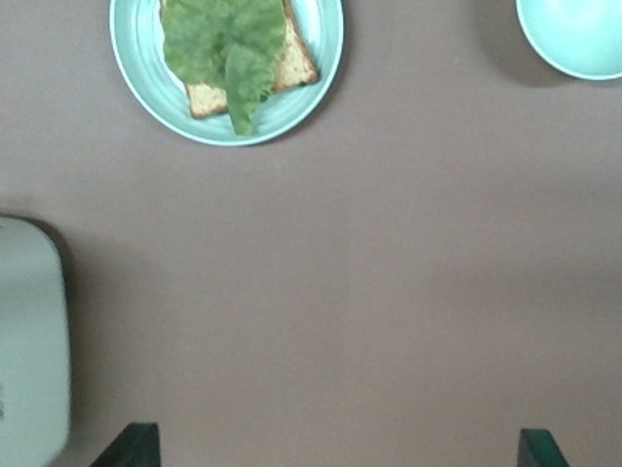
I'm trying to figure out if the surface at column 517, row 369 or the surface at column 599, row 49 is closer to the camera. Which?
Depth-wise, of the surface at column 517, row 369 and the surface at column 599, row 49, the nearer is the surface at column 599, row 49.

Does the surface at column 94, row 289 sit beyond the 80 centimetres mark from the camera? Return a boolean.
False

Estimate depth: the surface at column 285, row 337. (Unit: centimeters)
The camera sees the surface at column 285, row 337 at a depth of 60 centimetres.

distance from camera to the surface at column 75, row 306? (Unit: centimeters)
The surface at column 75, row 306 has a depth from the camera of 62 centimetres.

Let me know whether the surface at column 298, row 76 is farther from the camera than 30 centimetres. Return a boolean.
True

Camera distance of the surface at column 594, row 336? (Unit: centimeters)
Along the camera's viewing axis, the surface at column 594, row 336 is 55 centimetres out.

